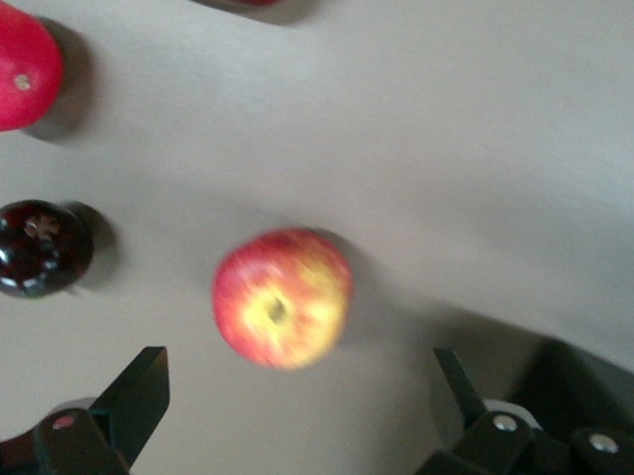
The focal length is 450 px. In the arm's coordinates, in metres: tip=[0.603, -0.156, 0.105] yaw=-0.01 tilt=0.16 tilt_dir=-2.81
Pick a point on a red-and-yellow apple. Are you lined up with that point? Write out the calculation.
Red-and-yellow apple: pixel (282, 298)
Going straight down, the gripper lands at: (322, 317)
Offset right in the image ≈ -0.019 m
Offset up in the image ≈ 0.011 m
Image right, in the arm's axes = (cos(yaw), sin(yaw)) = (cos(-0.01), sin(-0.01)) = (1.000, -0.010)
Image up, in the arm's axes = (-sin(yaw), cos(yaw)) = (0.010, 1.000)
Move = offset right × image right + offset up × image up = -0.019 × (1.000, -0.010) + 0.011 × (0.010, 1.000) = (-0.019, 0.011) m
New position = tip + move = (0.603, -0.156) + (-0.019, 0.011) = (0.584, -0.145) m
Distance to move = √((-0.019)² + 0.011²) = 0.022 m
Lined up (within 0.02 m)? 0.022 ≥ 0.02, so no
